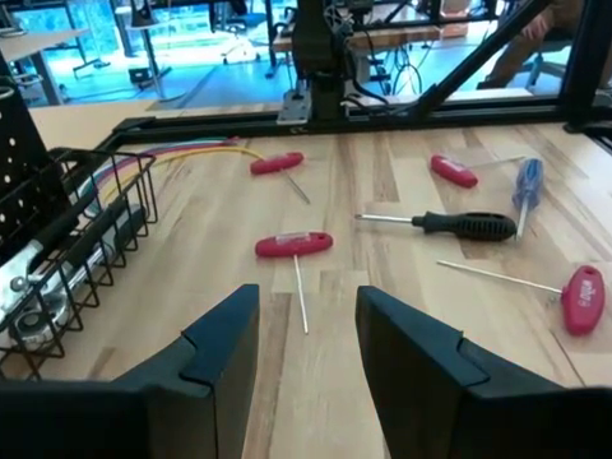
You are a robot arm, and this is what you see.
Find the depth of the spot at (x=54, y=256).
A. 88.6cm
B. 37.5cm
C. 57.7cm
B. 37.5cm
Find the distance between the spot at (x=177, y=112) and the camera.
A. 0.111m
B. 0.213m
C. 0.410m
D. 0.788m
D. 0.788m
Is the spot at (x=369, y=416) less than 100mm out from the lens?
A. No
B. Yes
A. No
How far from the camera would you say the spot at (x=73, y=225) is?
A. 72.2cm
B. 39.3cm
B. 39.3cm
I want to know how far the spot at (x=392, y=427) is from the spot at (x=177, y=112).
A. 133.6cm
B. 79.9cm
B. 79.9cm
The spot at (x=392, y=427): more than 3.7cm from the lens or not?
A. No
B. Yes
B. Yes
